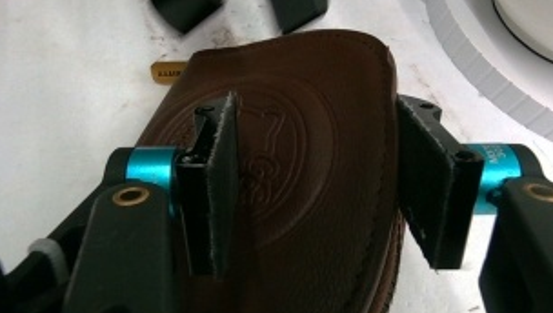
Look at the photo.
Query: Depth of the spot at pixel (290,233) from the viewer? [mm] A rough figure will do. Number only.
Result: 91
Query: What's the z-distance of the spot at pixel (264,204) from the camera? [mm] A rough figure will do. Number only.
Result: 96
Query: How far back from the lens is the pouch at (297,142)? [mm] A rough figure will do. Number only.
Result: 101
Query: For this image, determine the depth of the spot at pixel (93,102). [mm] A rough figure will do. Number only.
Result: 154
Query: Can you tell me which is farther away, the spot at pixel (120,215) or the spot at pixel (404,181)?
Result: spot at pixel (404,181)
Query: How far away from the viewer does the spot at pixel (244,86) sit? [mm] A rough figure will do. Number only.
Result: 120
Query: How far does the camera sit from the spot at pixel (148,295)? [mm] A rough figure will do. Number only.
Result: 51
